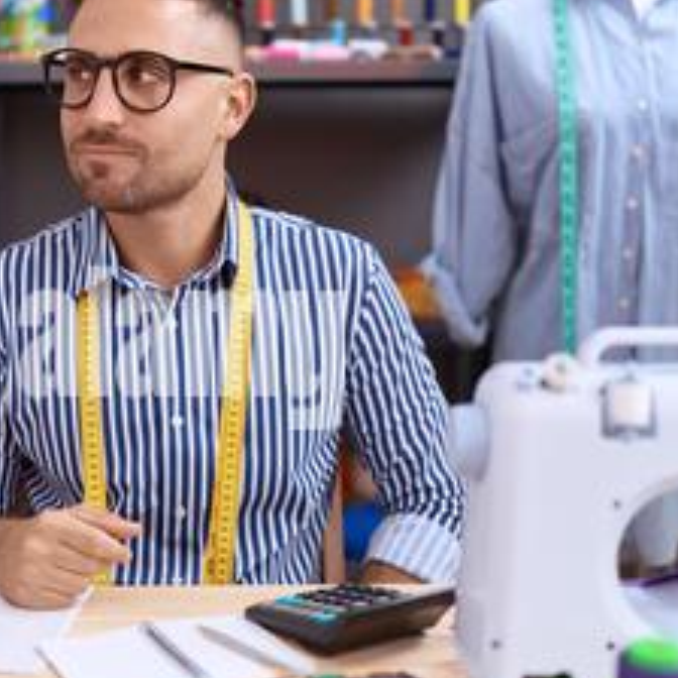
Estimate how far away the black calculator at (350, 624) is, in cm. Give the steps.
Edges: (263, 628), (455, 591)
Real size ≈ 18.6 cm
Apparent size = √((455 − 263)² + (628 − 591)²) = 196 px
Focal length ≈ 1460 px
Depth = focal length × real size ÷ apparent size = 1460 × 18.6 ÷ 196 = 138.6 cm
